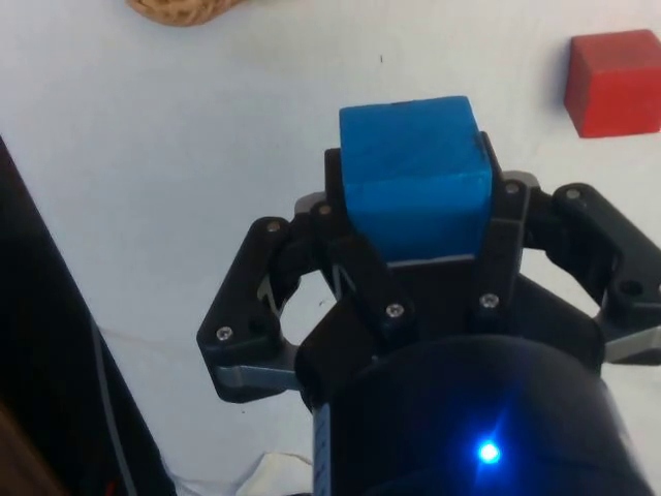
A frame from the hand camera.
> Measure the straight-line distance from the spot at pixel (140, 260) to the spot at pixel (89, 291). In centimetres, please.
7 cm
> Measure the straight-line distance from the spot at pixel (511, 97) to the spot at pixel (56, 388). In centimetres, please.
122 cm
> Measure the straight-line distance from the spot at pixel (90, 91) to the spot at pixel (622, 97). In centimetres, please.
36 cm
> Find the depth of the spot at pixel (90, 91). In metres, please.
0.46 m
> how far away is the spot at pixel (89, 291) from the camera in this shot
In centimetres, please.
60 cm
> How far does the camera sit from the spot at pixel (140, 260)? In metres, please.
0.57 m
